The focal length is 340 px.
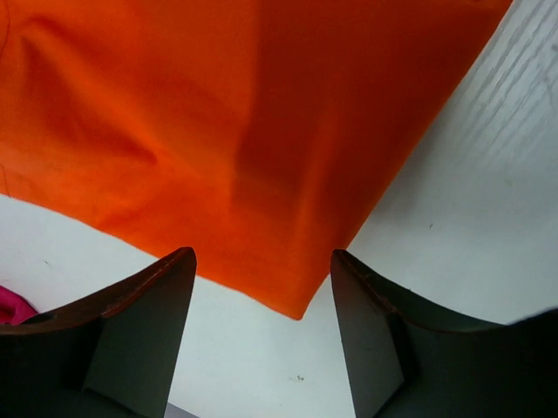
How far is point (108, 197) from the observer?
192 mm

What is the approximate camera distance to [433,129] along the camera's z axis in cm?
13.0

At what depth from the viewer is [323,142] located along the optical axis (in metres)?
0.13

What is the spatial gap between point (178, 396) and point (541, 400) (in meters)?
0.55

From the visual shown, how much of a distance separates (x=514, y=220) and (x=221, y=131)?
12.7 centimetres

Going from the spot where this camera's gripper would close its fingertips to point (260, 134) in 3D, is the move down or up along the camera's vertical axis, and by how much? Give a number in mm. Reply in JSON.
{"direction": "up", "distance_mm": 48}

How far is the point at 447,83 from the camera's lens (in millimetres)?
107

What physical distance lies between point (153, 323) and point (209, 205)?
0.08 metres

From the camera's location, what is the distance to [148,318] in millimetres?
96

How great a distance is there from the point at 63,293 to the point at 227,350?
8.16 inches

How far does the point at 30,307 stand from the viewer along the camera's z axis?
45.2 cm

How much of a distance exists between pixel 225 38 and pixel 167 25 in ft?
0.08

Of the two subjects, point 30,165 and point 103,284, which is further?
point 103,284

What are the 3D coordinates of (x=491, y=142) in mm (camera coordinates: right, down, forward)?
(80, -27, 125)

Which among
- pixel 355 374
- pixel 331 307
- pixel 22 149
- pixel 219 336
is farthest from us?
pixel 219 336

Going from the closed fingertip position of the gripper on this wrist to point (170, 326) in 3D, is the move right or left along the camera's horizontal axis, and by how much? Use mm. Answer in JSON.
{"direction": "left", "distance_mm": 30}

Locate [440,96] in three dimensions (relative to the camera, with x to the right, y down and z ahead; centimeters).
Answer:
(5.4, -3.8, 11.0)

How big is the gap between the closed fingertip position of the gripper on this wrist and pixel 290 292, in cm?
4.8

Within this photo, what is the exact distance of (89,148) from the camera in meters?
0.17

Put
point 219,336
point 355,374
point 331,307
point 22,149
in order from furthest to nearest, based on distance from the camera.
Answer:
point 219,336 → point 331,307 → point 22,149 → point 355,374

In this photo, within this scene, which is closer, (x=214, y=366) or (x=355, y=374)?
(x=355, y=374)

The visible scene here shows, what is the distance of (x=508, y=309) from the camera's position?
6.79 inches

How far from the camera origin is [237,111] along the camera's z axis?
132 mm

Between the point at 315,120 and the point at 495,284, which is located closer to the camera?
the point at 315,120

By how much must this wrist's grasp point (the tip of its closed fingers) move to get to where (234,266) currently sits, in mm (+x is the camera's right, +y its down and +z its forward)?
(-17, 12, 41)

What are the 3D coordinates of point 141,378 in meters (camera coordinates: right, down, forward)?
(-0.036, 0.044, 0.091)

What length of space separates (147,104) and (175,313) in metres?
0.09
